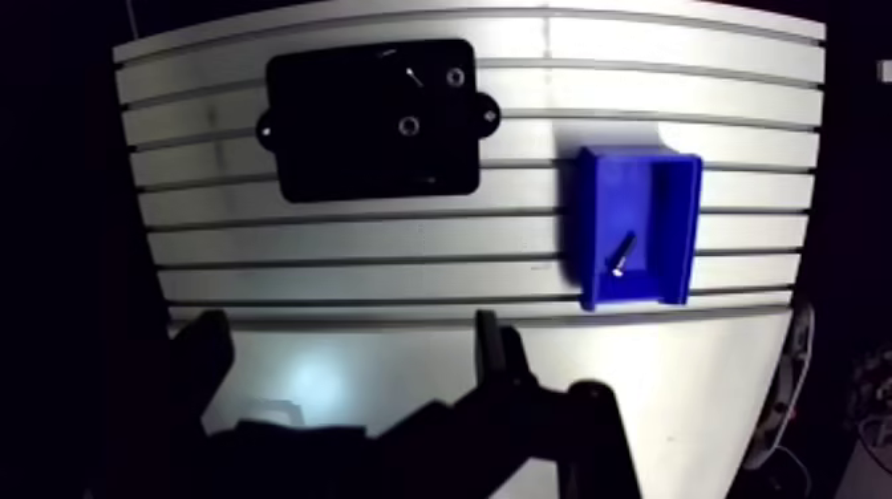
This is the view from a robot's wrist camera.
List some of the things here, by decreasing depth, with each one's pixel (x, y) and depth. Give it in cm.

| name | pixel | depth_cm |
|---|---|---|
| metal bolt | [628, 244] | 50.9 |
| blue plastic bin | [637, 214] | 50.1 |
| metal bolt | [409, 125] | 47.3 |
| metal bolt | [454, 76] | 45.4 |

